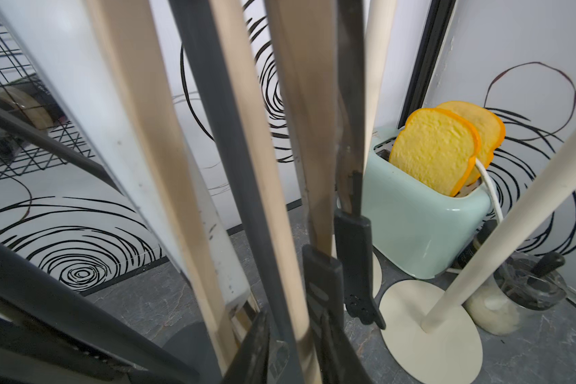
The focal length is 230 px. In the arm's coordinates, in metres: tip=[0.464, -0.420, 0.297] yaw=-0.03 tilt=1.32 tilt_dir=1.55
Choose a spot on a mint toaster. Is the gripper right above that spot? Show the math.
Mint toaster: pixel (425, 210)
Spot straight below the gripper: below the picture
Gap right in the picture ~ 0.177 m
Gap up in the picture ~ 0.179 m
Picture right, in the arm's axes = (cos(yaw), sin(yaw)) = (cos(-0.03), sin(-0.03)) = (1.000, -0.030)
Picture up, in the arm's axes = (-sin(yaw), cos(yaw)) = (0.030, 1.000)
Move = gap right * picture right + gap up * picture up = 0.177 * (1.000, -0.030) + 0.179 * (0.030, 1.000) = (0.182, 0.174) m
New position = tip + move = (0.464, -0.420) + (0.182, 0.174) = (0.646, -0.246) m
Distance to move = sqrt(0.182**2 + 0.174**2) = 0.252 m
Lined up (within 0.02 m)? 0.252 >= 0.02, so no
